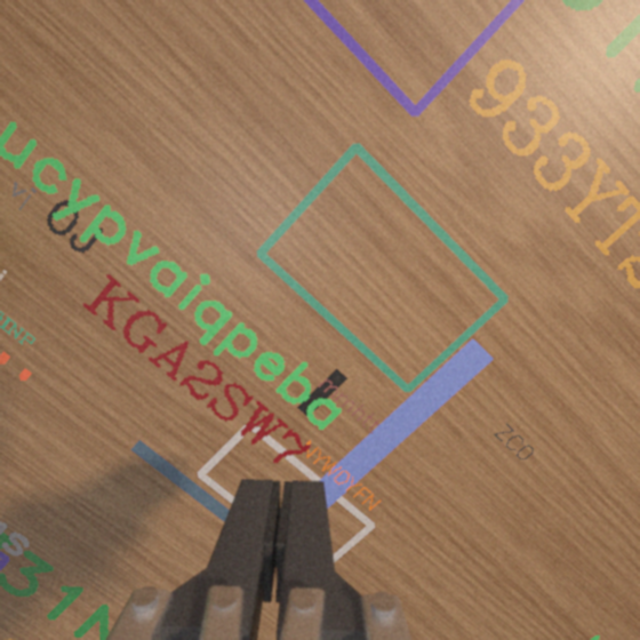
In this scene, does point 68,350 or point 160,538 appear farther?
point 160,538

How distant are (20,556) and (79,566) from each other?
1.24 inches

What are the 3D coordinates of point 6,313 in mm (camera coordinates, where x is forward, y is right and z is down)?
(196, -143, -3)

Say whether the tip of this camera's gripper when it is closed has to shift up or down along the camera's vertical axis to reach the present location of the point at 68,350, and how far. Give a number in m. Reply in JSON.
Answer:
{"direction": "up", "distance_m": 0.040}

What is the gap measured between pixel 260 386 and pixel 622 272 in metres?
0.169

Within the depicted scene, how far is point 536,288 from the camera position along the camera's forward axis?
7.47 inches

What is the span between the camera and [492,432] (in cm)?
20.7

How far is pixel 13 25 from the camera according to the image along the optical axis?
6.57 inches

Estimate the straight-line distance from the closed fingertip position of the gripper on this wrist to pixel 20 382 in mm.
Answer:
155

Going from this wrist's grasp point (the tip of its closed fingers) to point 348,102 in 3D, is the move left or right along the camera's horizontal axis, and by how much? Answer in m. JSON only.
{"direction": "right", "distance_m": 0.022}

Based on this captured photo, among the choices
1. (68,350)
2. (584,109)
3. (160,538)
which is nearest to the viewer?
(584,109)

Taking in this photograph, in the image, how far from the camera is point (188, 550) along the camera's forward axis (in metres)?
0.227

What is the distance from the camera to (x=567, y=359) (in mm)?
198

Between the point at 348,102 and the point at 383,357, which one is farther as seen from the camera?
the point at 383,357

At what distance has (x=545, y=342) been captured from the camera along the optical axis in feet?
0.643

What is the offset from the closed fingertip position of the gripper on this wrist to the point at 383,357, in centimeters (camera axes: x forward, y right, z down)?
(7.3, 4.0, -3.7)

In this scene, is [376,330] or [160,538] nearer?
[376,330]

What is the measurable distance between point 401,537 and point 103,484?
15.5 cm

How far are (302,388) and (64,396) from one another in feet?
0.373

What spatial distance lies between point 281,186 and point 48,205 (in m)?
0.100

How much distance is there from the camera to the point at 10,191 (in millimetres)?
182

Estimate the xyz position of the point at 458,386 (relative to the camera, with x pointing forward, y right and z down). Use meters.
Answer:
(0.202, 0.065, 0.031)

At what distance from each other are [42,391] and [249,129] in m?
0.155

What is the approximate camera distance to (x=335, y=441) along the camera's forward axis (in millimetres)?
210

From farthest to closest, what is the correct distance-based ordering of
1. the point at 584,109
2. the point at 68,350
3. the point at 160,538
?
the point at 160,538
the point at 68,350
the point at 584,109

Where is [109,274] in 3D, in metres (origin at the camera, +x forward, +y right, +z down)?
(0.191, -0.093, -0.020)

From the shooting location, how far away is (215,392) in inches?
8.03
